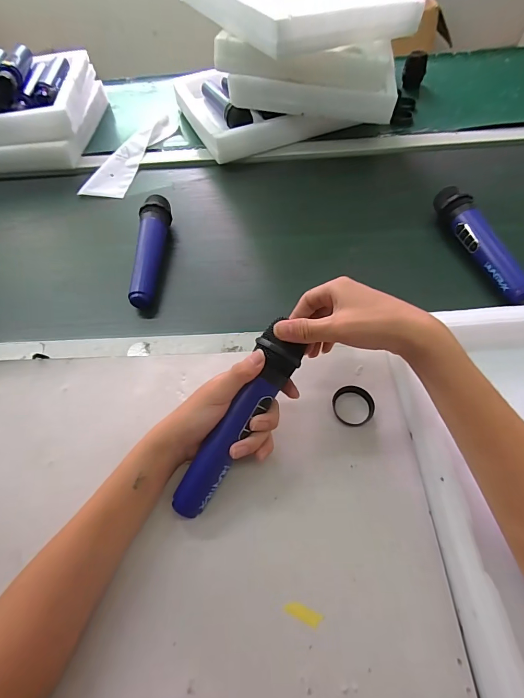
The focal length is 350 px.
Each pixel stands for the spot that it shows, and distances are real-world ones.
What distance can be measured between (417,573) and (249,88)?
723 mm

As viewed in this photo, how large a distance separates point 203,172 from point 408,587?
2.288ft

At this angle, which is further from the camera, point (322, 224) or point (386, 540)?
point (322, 224)

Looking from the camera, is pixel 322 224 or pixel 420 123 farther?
pixel 420 123

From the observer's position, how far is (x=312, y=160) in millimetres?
675

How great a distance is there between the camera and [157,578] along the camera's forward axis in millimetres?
315

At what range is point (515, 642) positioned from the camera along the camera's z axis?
0.814ft

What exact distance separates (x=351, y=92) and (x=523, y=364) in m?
0.517

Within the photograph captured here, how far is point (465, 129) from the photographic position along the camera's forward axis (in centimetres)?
67.8

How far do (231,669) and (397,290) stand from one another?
519 mm

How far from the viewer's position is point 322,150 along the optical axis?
67.7 cm

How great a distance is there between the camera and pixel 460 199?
0.507 meters

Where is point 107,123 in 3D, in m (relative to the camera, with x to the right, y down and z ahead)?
(-0.376, -0.549, 0.860)

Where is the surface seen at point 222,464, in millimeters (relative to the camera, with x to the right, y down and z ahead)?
(-36, 106, 325)

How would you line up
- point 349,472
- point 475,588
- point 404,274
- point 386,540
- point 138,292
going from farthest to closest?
point 404,274 > point 138,292 > point 349,472 > point 386,540 > point 475,588

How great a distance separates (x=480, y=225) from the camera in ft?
1.593

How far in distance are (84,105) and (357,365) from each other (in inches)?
30.27

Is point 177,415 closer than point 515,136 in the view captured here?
Yes

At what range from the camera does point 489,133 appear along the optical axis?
0.666m

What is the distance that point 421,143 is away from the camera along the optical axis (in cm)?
65.4

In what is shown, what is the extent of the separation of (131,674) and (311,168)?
29.16 inches

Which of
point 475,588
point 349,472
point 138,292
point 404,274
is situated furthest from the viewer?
point 404,274

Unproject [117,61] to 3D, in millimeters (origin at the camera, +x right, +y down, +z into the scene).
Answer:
(-792, -1577, 1937)
